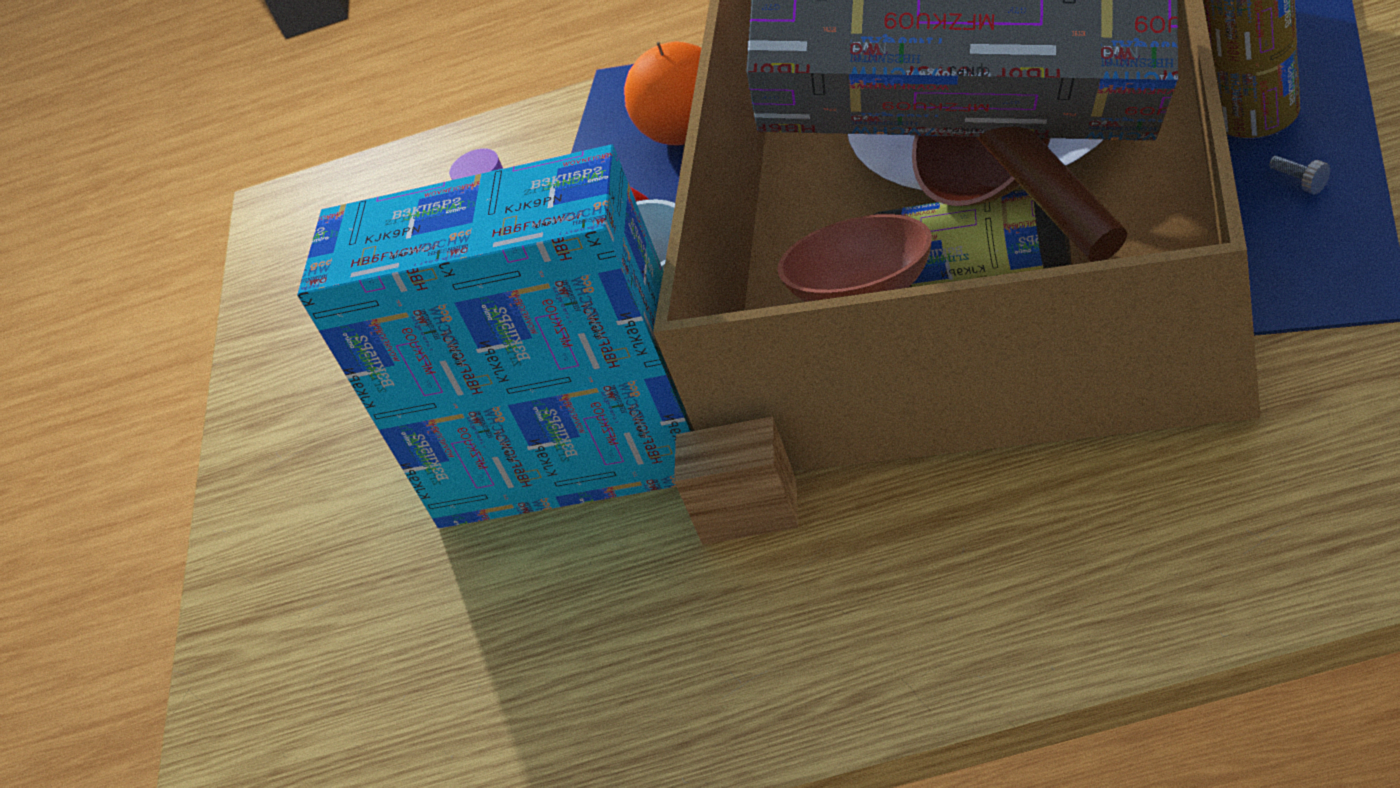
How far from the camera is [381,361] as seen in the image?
928mm

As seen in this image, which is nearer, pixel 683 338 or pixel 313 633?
pixel 683 338

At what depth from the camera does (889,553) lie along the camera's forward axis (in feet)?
3.011

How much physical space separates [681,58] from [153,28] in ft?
6.739

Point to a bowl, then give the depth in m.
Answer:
(856,257), 1.007 m

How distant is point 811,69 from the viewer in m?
0.909

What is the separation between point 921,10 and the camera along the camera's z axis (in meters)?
0.911

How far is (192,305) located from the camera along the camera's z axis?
7.727 feet

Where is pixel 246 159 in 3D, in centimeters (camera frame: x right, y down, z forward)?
(-68.0, -35.2, 258.1)

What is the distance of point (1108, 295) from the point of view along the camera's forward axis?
0.855 m

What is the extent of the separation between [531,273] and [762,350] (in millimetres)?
128

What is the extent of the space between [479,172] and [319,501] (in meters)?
0.240

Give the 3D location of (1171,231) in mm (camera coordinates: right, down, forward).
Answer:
(279, -96, 1018)

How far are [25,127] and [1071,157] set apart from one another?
2261mm

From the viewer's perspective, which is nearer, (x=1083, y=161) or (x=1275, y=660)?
(x=1275, y=660)

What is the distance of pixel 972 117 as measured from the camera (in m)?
0.945

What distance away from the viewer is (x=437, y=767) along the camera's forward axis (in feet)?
2.964

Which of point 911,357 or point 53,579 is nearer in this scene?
point 911,357
